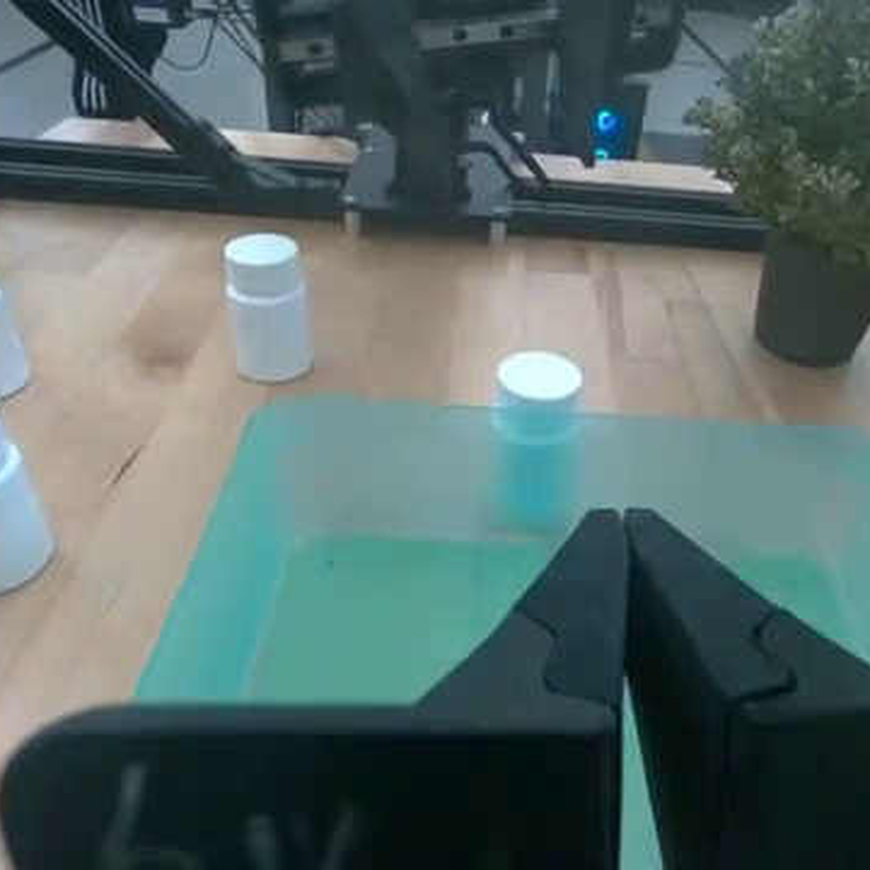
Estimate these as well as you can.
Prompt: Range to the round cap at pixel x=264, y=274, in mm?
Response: 388 mm

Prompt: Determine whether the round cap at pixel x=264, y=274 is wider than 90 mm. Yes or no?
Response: no

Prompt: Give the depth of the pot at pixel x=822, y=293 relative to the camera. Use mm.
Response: 456 mm

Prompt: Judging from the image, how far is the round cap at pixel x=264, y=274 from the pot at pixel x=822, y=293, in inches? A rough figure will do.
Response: 12 in

